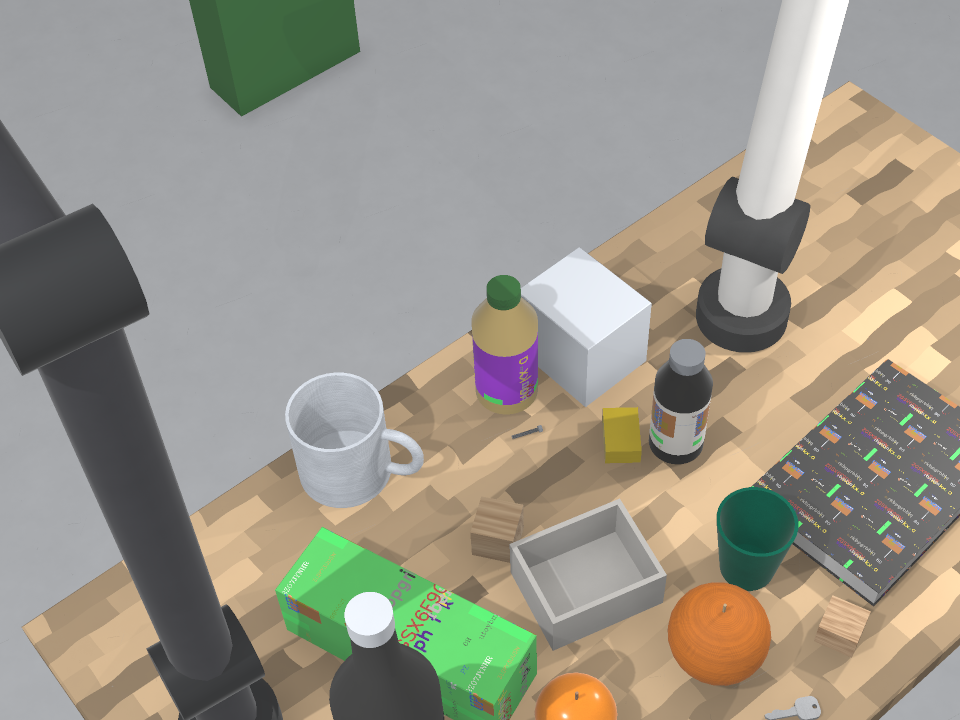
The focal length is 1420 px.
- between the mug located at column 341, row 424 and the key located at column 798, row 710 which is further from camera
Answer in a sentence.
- Depth comparison of the mug located at column 341, row 424 and the key located at column 798, row 710: the farther is the mug.
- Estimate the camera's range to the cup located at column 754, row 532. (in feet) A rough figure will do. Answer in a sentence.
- The distance from the camera to the cup located at column 754, row 532 is 4 ft.
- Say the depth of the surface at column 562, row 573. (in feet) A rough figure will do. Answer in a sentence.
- In camera coordinates, the surface at column 562, row 573 has a depth of 4 ft.
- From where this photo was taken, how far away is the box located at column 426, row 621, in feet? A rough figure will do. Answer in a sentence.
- Relative to the camera, the box located at column 426, row 621 sits at a depth of 4 ft.
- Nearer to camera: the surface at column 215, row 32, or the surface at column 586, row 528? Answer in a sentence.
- Between the surface at column 586, row 528 and the surface at column 215, row 32, the nearer to the camera turns out to be the surface at column 586, row 528.
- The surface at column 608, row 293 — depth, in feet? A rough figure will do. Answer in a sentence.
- The z-distance from the camera to the surface at column 608, row 293 is 4 ft.
